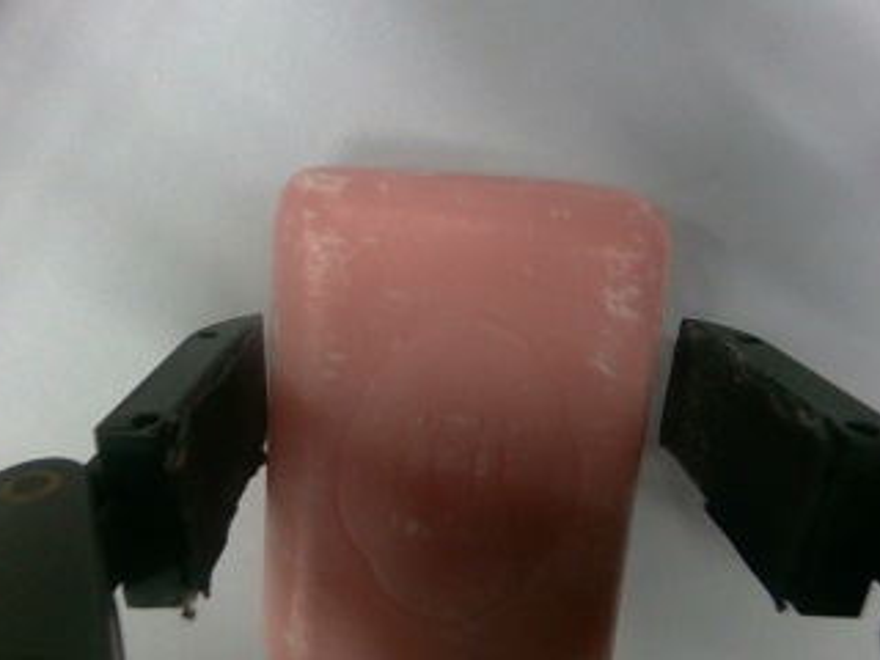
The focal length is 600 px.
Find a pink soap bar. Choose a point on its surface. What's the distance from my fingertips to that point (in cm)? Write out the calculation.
Where the fingertips would meet: at (453, 364), depth ≈ 11.2 cm
Pink soap bar: at (468, 284), depth ≈ 6.4 cm
Ahead = object depth - fingertip depth = 6.4 - 11.2 = -4.8 cm
Right of the fingertips ≈ -0.2 cm
Down from the fingertips ≈ -1.1 cm
Total distance = sqrt(ahead^2 + right^2 + down^2) = sqrt((-4.8)^2 + (-0.2)^2 + (-1.1)^2) = 4.9 cm
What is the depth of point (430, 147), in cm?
10.0
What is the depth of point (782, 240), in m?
0.10
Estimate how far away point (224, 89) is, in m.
0.10
